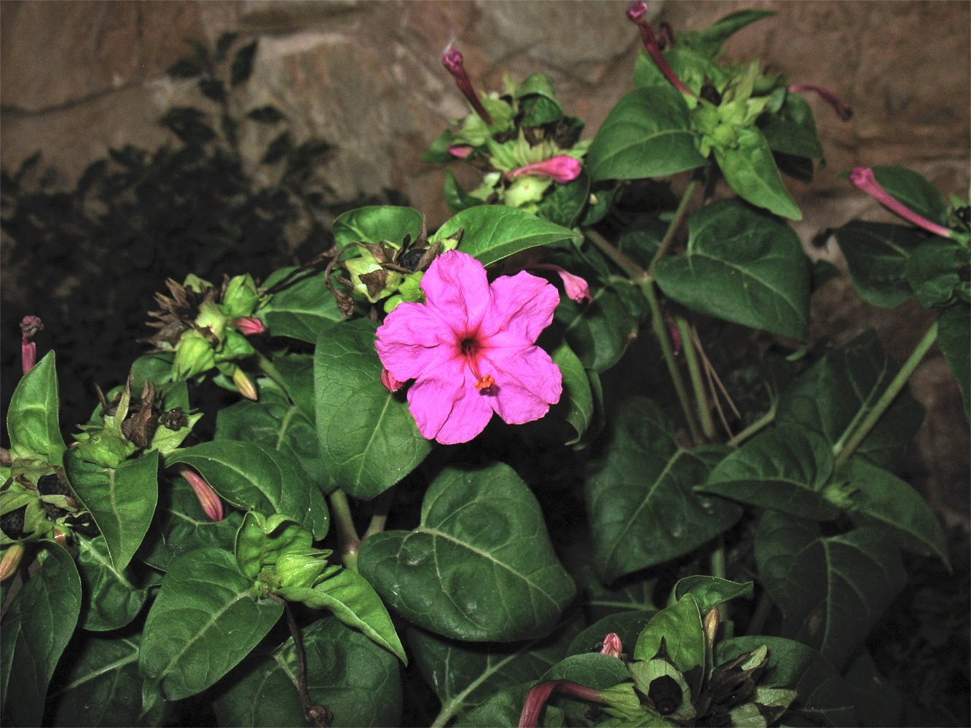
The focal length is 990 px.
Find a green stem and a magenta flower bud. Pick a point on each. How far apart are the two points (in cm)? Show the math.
Green stem: at (885, 399), depth: about 19.8 cm
Magenta flower bud: at (891, 201), depth: about 18.6 cm
Difference in the image plane: about 3.8 cm
Depth difference = 19.8 - 18.6 = 1.2 cm
Total distance = sqrt(difference in the image plane^2 + depth difference^2) = sqrt(3.8^2 + 1.2^2) = 4.0 cm
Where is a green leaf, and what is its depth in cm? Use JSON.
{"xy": [473, 560], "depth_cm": 16.0}
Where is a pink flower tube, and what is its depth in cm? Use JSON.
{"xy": [471, 349], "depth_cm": 14.6}
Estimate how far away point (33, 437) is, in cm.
15.3
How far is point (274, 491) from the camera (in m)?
0.152
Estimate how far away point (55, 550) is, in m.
0.150
